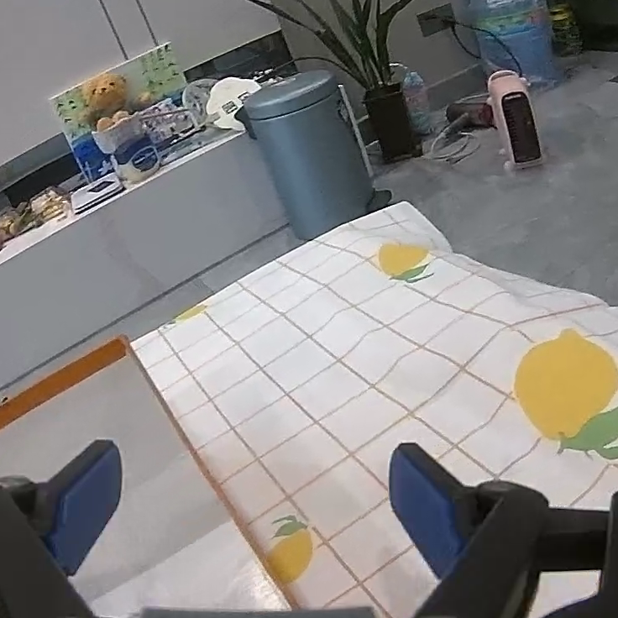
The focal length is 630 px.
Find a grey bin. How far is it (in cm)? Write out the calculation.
Location: (297, 118)
Opposite edges: (270, 171), (353, 132)
Span in the image = sqrt((353 - 270)^2 + (171 - 132)^2) = 92 px
Real span: about 23.3 cm
Depth = focal length * real span / span in the image = 630 * 23.3 / 92 = 159.6 cm
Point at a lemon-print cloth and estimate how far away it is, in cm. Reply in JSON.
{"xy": [372, 338], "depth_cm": 49.0}
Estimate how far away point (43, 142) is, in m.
1.682
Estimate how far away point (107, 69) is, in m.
1.682
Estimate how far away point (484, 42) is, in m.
2.006
